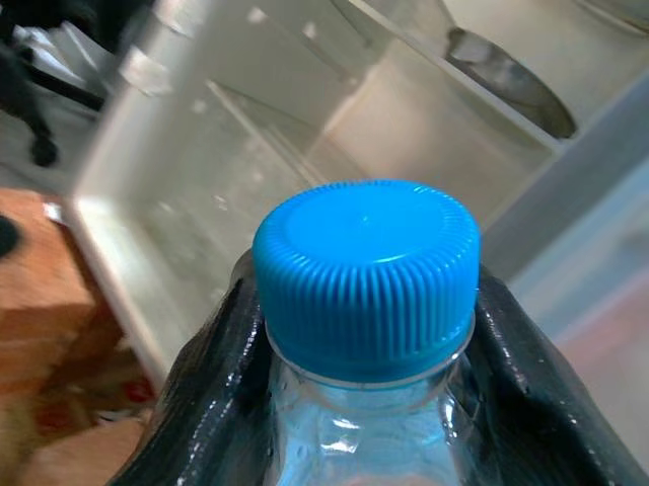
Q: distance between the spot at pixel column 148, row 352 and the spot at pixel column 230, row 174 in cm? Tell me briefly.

Approximately 22.9 centimeters.

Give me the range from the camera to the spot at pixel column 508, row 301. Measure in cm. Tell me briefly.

Roughly 7.0 centimeters.

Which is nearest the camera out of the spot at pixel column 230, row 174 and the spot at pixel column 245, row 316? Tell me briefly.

The nearer one is the spot at pixel column 245, row 316.

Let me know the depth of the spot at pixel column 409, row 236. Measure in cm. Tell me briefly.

Looks like 6.0 centimeters.

